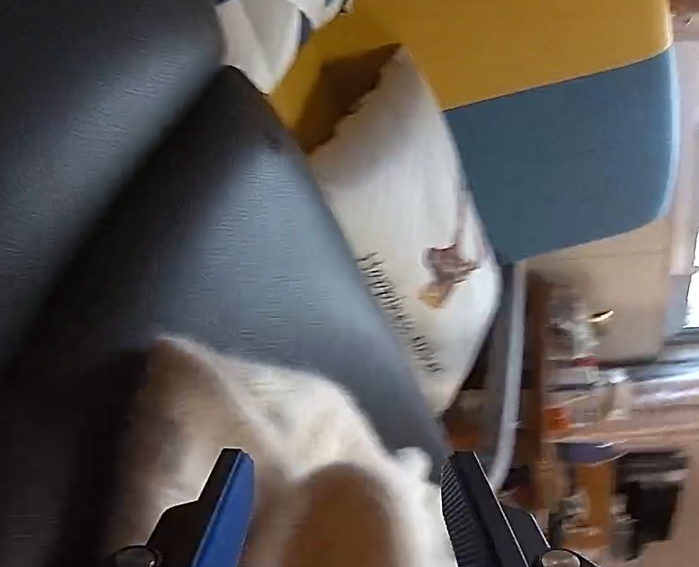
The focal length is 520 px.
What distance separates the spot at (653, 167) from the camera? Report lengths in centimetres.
81.4 centimetres
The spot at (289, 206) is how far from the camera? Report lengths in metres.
0.259 metres
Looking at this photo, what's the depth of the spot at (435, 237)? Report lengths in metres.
0.711 metres
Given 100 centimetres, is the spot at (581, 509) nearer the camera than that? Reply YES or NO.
NO
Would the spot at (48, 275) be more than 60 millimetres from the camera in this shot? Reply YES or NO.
YES
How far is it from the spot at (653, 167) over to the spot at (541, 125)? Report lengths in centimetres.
25.6 centimetres
